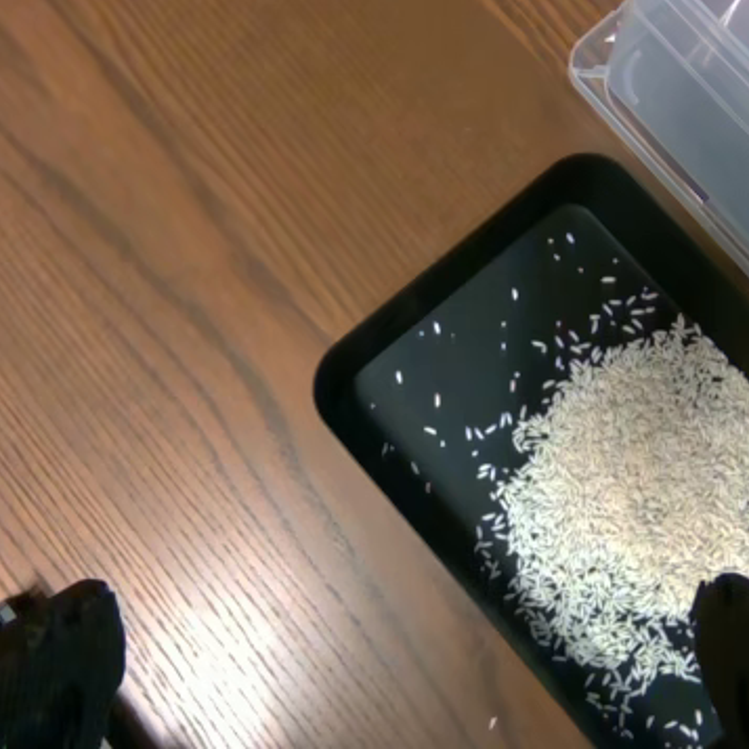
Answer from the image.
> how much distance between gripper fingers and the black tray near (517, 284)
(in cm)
27.9 centimetres
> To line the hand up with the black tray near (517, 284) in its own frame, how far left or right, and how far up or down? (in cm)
right: 5.9 centimetres, then down: 4.3 centimetres
